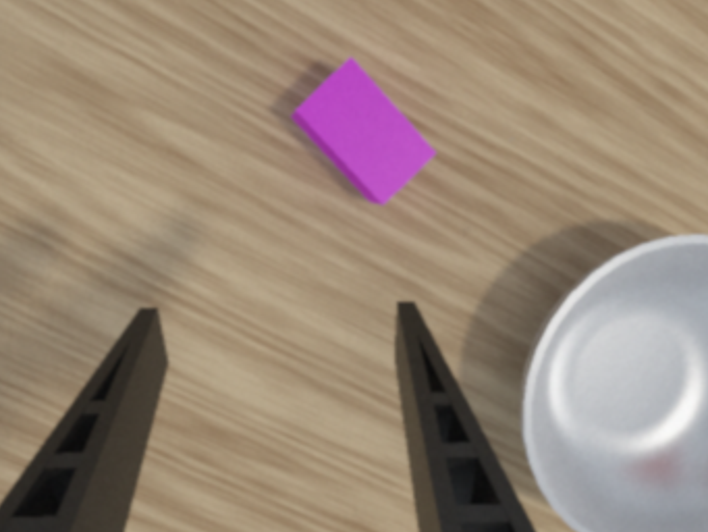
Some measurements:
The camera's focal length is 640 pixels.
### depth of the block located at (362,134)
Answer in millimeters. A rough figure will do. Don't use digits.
two hundred thirty-two millimetres

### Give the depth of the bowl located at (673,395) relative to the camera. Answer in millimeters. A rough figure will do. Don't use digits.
two hundred ninety-three millimetres

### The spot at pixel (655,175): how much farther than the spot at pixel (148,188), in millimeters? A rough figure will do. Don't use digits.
thirty-seven millimetres

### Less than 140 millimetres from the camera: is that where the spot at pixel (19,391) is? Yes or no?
no

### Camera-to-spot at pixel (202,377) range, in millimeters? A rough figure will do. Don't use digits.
two hundred fifty-eight millimetres

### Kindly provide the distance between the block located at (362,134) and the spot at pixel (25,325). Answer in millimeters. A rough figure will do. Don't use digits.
one hundred forty-seven millimetres

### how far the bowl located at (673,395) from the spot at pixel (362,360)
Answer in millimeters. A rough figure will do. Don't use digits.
one hundred forty-three millimetres

